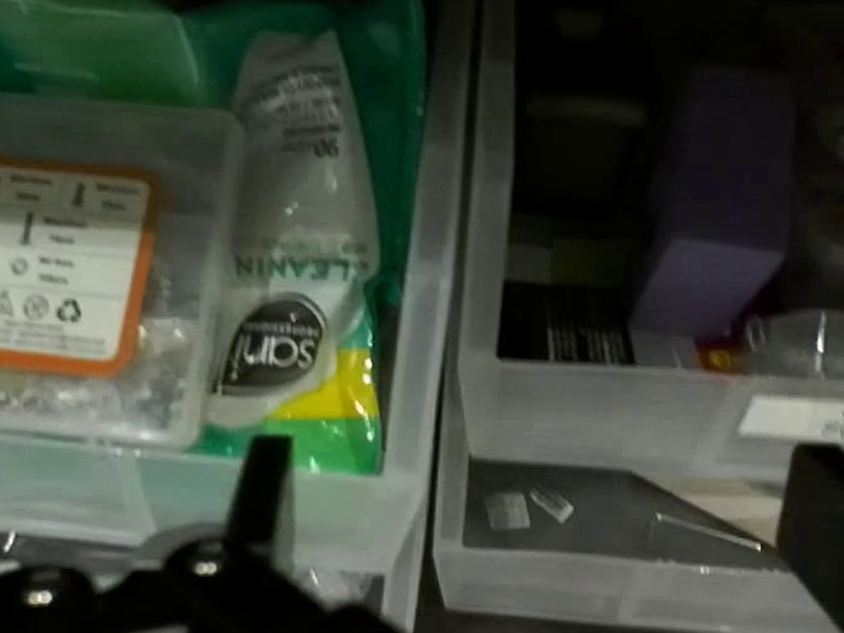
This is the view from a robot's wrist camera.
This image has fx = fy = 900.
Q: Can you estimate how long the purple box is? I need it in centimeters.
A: That's around 10.5 centimeters.
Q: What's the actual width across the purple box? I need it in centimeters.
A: Roughly 4.7 centimeters.
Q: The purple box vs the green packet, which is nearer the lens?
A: The green packet, by the look of it.
